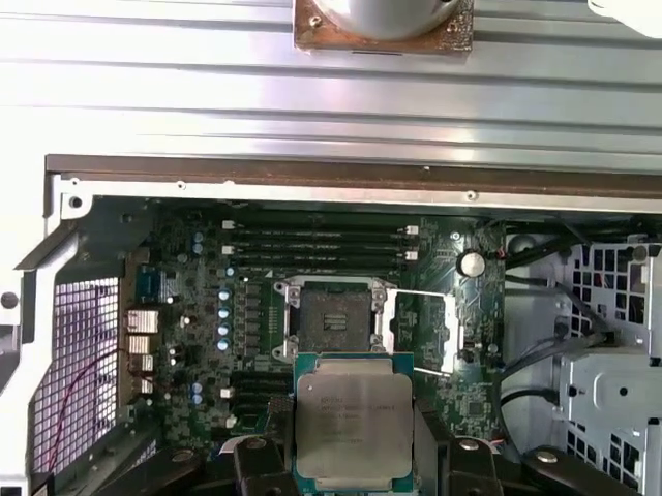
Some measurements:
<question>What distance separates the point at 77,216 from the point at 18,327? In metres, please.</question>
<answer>The distance separating the point at 77,216 and the point at 18,327 is roughly 0.068 m.</answer>
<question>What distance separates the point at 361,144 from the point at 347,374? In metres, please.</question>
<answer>The distance separating the point at 361,144 and the point at 347,374 is roughly 0.260 m.</answer>
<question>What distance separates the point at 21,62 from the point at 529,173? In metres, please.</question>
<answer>The distance separating the point at 21,62 and the point at 529,173 is roughly 0.424 m.</answer>
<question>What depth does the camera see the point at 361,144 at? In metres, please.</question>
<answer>The point at 361,144 is at a depth of 0.368 m.</answer>
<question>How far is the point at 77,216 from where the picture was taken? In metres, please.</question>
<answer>The distance between the camera and the point at 77,216 comes out to 0.195 m.</answer>
